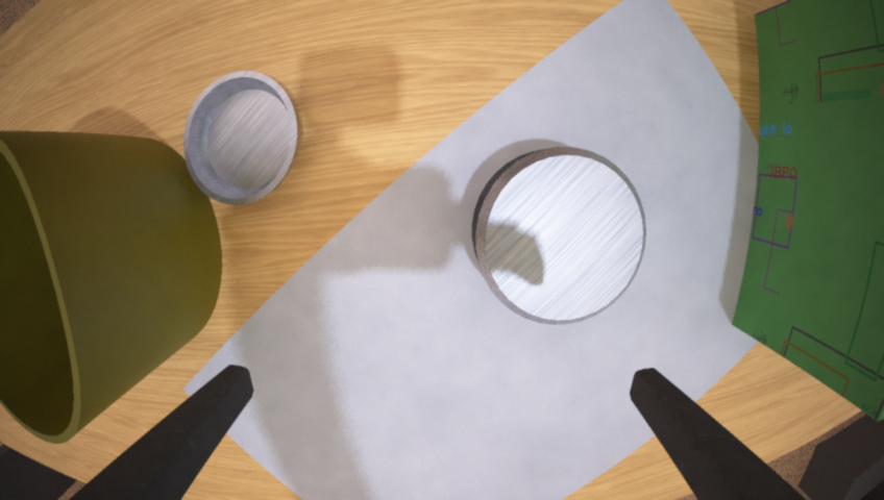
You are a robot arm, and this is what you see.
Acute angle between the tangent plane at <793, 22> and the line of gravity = 0°
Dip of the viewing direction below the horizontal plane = 78°
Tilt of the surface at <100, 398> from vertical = 0°
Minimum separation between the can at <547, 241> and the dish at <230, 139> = 9 centimeters
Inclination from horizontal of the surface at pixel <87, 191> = 90°
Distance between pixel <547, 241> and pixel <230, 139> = 18 centimeters
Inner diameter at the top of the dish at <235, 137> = 6 centimeters
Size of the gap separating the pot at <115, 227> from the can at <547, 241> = 15 centimeters
